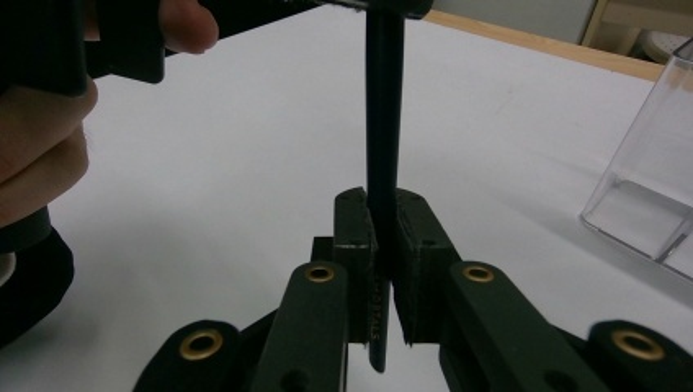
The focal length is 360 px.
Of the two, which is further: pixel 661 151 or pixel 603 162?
pixel 603 162

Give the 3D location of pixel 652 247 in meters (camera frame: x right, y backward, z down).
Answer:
(0.163, -0.187, 0.028)

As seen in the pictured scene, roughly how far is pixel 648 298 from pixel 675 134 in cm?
8.1

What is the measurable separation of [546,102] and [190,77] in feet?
1.20

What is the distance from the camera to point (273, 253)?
21.3 cm

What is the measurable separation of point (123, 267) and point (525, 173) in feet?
0.88

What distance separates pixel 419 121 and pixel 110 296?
25.3cm

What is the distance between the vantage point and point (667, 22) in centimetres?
105.2

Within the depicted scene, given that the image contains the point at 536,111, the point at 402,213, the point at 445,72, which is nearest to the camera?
the point at 402,213

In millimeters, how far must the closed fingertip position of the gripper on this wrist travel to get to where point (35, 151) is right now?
115

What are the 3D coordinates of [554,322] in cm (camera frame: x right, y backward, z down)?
(10.1, -17.0, 6.1)

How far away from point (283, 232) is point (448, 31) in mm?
359

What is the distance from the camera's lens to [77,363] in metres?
0.17

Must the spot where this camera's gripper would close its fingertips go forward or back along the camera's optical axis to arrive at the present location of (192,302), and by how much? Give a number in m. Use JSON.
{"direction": "forward", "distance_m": 0.081}

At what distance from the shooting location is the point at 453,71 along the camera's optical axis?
36.7 centimetres

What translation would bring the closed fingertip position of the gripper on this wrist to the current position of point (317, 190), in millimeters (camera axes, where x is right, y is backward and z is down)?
(-29, -139, -10)

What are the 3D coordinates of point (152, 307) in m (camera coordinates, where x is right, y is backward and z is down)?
(-0.105, -0.192, 0.061)

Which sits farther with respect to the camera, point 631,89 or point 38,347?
point 631,89

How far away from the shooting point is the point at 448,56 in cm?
39.3

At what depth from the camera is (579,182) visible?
0.24m

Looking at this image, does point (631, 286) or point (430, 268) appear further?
point (631, 286)

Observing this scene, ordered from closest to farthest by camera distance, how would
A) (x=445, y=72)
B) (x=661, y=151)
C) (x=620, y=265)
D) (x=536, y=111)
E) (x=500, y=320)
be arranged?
(x=500, y=320) → (x=661, y=151) → (x=620, y=265) → (x=536, y=111) → (x=445, y=72)

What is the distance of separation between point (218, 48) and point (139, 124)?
0.592 ft

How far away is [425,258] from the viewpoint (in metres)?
0.07

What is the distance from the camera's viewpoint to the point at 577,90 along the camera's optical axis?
321 millimetres

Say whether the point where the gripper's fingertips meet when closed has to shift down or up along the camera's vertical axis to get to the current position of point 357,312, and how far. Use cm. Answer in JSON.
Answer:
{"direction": "down", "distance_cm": 1.8}

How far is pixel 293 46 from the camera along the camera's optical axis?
0.45 meters
